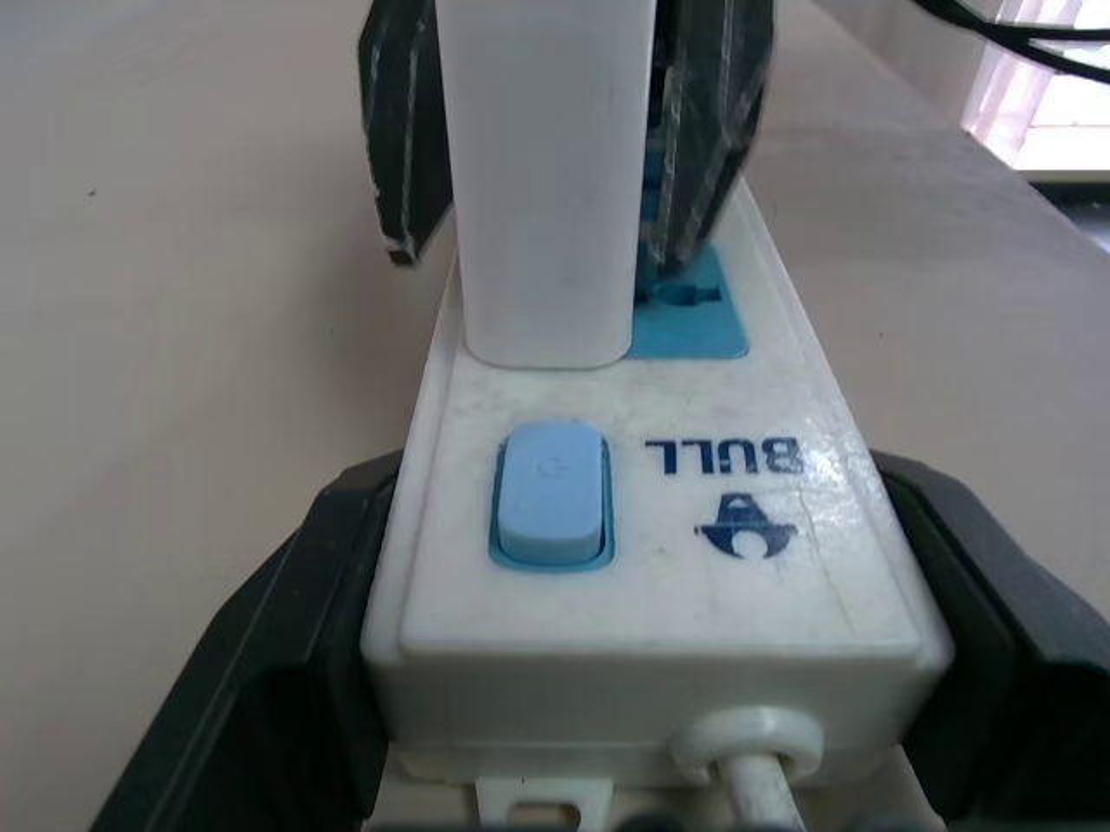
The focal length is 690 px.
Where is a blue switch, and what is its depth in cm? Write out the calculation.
Location: (552, 496)
Opposite edges: (493, 495), (613, 495)
Size in the image = 613 − 493 = 120 px
Actual size ≈ 1.3 cm
Depth = focal length × actual size ÷ size in the image = 690 × 1.3 ÷ 120 = 7.5 cm
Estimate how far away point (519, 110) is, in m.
0.07
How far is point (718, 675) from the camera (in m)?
0.06
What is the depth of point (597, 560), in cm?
6.9
